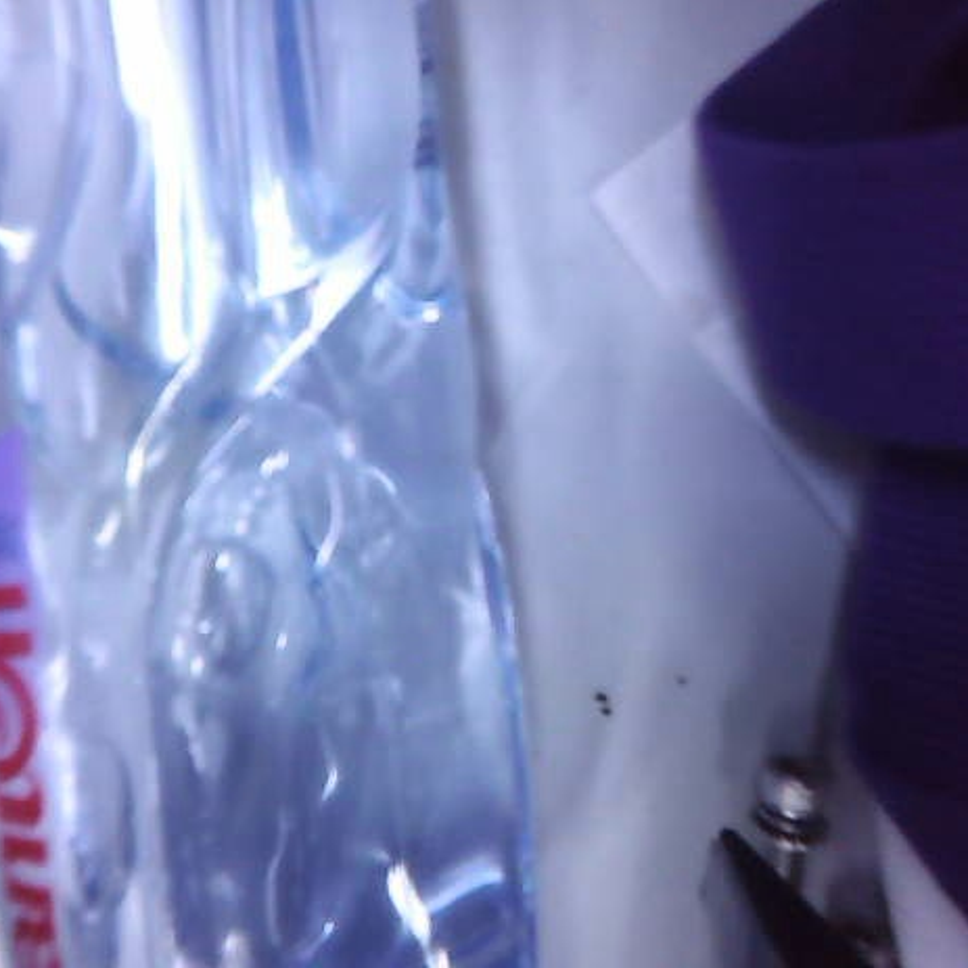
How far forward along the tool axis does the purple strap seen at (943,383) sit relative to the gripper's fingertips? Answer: 2.8 centimeters
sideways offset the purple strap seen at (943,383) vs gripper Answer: 6.1 centimeters to the right
